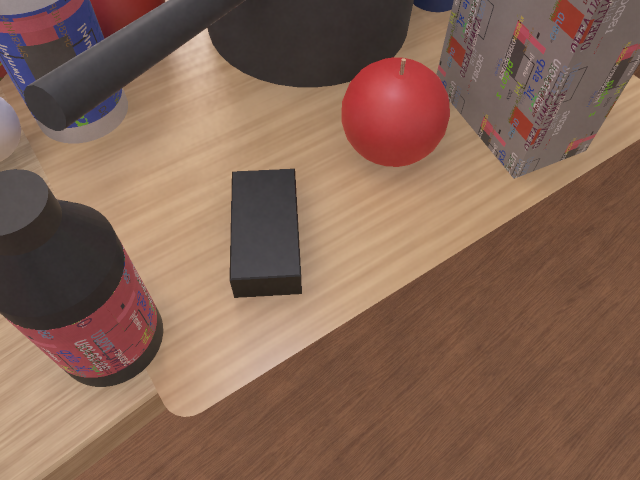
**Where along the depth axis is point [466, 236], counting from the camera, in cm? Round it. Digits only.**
34

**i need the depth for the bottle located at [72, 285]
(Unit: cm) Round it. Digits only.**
22

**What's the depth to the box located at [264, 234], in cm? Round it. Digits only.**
31

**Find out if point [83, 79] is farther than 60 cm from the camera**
No

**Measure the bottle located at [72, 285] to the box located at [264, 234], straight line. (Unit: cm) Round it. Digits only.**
12

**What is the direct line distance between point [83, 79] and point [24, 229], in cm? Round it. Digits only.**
8

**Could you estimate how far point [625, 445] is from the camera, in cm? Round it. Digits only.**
87

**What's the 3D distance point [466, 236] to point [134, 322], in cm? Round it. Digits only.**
20

